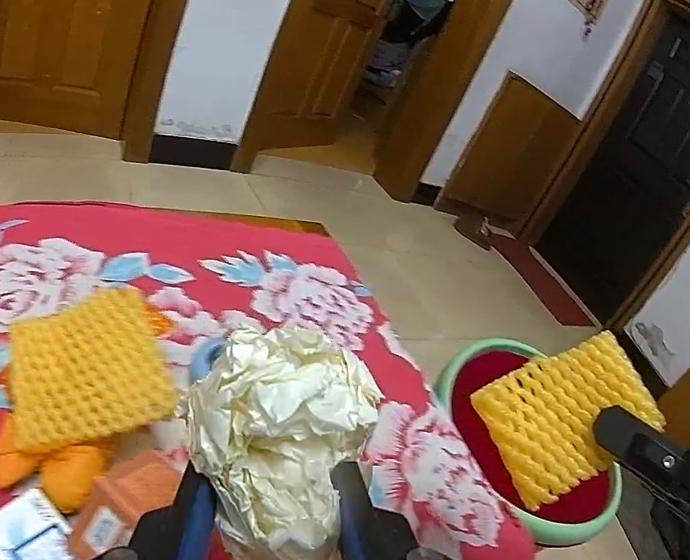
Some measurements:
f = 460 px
How far is the surface at (245, 245) from me, looking through this camera (feet)? 1.4 feet
Please identify which of the surface at (287, 299) and the surface at (491, 5) is nearest the camera. The surface at (287, 299)
How far away does the surface at (179, 118) sit from the point where this was shot (feet)? 5.4 feet
Q: distance between the surface at (245, 245) and the surface at (241, 187) (feet)? 4.7 feet
